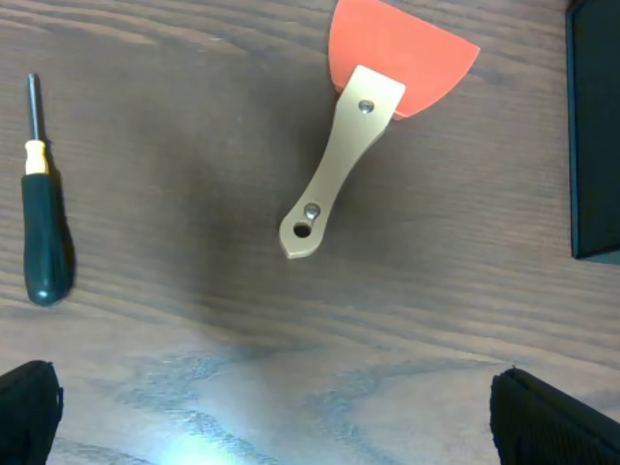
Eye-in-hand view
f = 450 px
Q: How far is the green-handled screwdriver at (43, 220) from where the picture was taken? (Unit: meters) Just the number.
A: 0.241
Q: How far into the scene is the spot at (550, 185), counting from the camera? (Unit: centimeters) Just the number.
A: 29.3
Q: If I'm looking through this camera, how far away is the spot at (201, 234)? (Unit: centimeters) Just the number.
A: 26.4
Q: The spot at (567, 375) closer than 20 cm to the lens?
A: no
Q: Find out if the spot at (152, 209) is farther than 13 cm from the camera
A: yes
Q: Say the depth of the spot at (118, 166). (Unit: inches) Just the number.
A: 10.6
